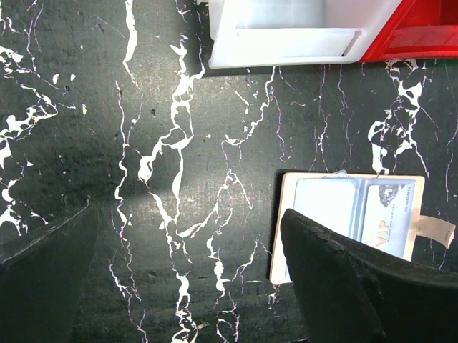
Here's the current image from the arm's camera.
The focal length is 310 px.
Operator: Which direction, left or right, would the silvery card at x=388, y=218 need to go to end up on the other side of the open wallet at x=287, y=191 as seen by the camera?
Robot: left
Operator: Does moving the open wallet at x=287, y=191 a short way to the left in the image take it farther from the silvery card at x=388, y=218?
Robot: yes
